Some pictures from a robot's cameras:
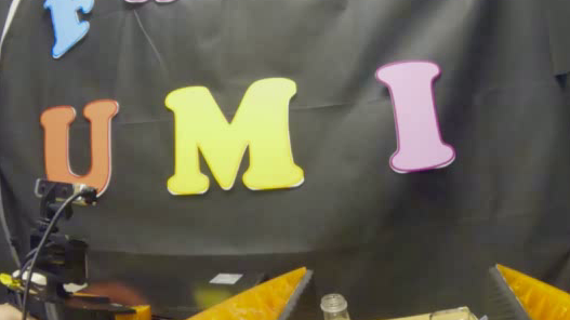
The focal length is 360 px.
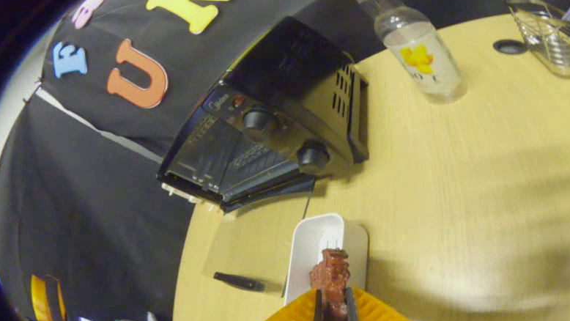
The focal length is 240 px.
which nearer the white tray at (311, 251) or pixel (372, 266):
Pixel (372, 266).
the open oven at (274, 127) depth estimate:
22 centimetres.
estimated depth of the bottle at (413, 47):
19 centimetres.
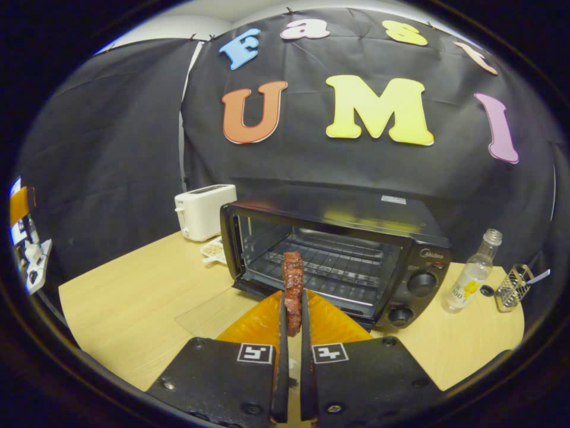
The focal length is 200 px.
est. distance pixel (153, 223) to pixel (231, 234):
80 centimetres.
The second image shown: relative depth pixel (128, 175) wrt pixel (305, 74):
74 centimetres.
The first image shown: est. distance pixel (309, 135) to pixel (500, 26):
66 centimetres.
